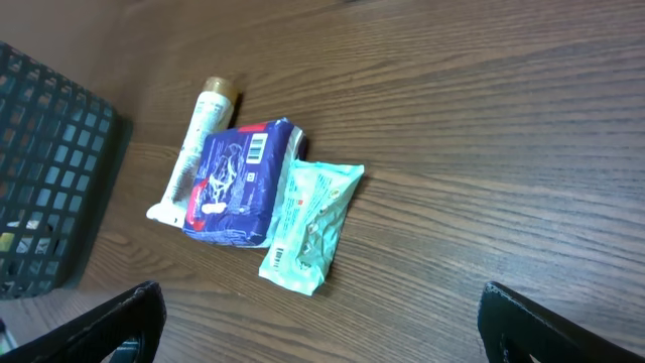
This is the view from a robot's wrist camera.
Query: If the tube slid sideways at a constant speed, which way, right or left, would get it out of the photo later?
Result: right
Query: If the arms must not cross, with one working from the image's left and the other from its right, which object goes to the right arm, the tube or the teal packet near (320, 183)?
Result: the teal packet
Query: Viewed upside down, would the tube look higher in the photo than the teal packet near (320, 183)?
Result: no
